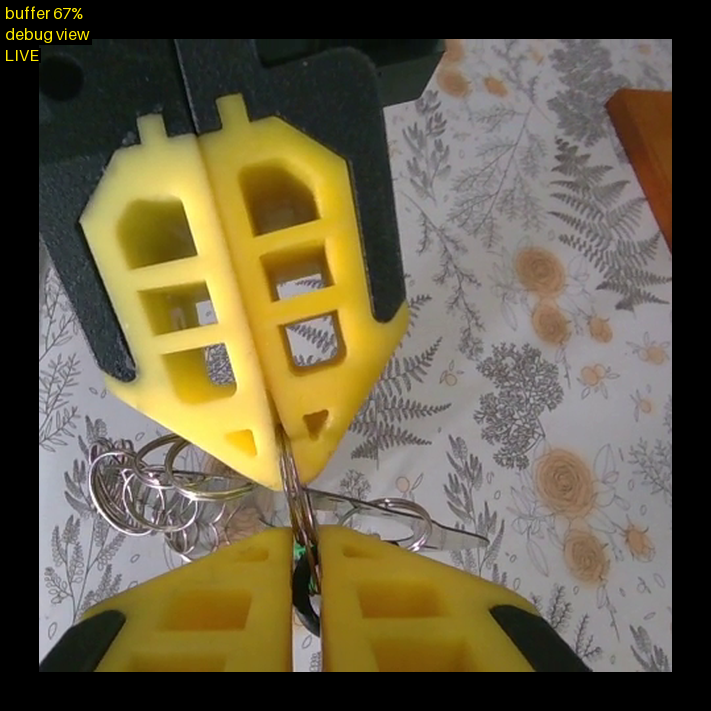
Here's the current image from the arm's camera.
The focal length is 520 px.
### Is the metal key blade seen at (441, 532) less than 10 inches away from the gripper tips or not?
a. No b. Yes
b.

